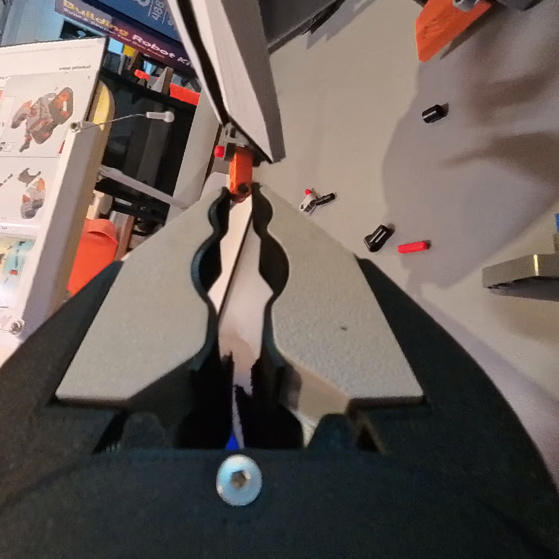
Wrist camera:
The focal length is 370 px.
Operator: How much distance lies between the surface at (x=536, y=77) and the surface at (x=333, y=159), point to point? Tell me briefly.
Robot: Approximately 13.0 cm.
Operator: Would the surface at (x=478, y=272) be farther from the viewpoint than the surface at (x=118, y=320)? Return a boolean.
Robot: true
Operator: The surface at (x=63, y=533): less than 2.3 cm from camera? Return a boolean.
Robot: false
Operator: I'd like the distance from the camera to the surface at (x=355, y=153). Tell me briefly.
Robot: It's about 25.2 cm away.
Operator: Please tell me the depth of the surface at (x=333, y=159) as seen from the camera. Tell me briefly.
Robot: 27.0 cm, roughly.
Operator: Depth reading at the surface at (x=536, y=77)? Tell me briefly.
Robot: 16.2 cm.
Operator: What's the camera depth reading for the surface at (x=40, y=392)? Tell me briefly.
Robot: The depth is 6.3 cm.
